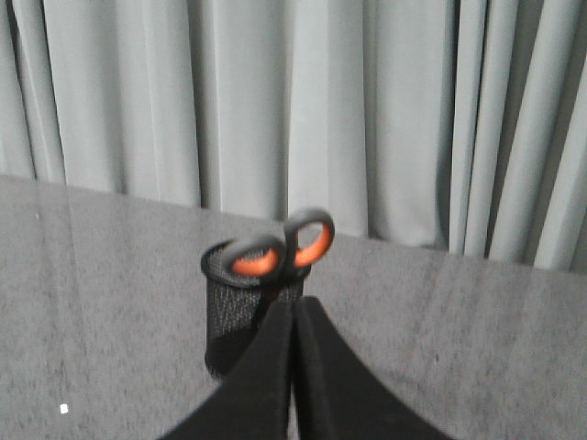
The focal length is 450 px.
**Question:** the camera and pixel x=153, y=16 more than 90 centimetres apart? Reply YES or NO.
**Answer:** NO

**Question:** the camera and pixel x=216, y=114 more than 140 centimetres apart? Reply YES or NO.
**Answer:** NO

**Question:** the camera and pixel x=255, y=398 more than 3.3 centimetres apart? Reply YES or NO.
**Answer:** YES

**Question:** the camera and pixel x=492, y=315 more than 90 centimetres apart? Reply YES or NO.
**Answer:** NO

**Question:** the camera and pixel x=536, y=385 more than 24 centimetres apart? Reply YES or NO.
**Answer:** YES

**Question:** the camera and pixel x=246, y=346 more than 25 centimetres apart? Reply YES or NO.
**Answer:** YES

